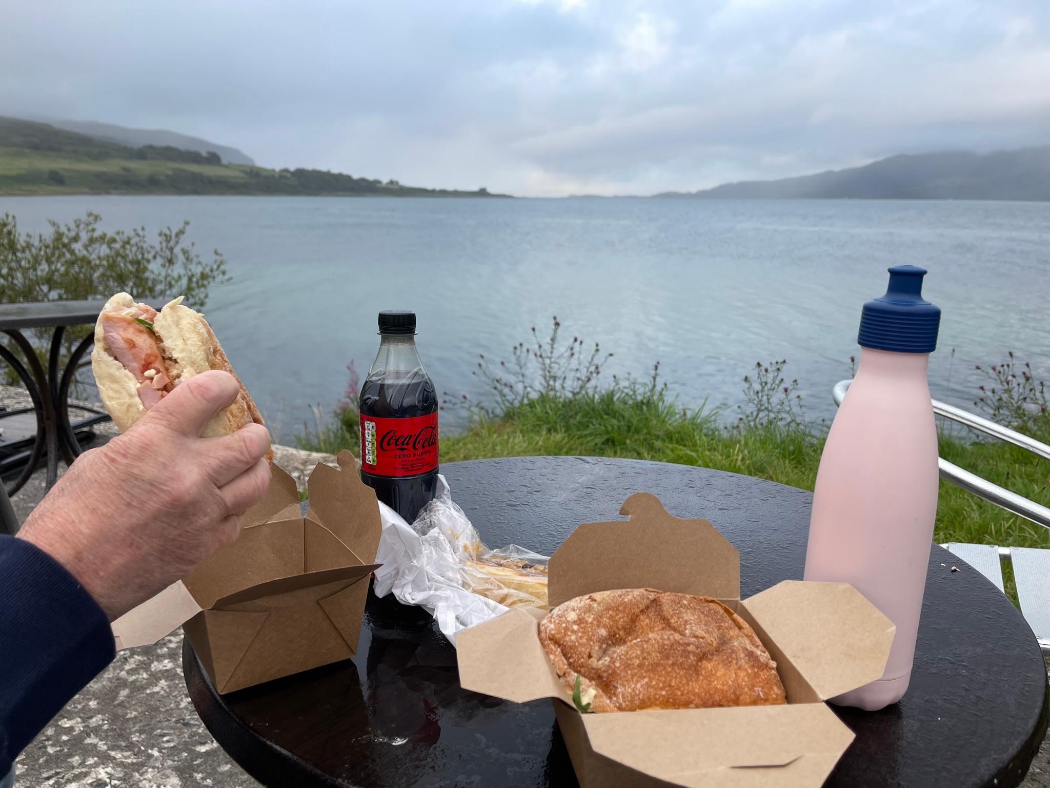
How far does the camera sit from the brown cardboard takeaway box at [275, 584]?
0.572 meters

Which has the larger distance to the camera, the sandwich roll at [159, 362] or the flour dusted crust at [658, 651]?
the sandwich roll

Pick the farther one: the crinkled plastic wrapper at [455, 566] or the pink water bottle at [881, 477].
the crinkled plastic wrapper

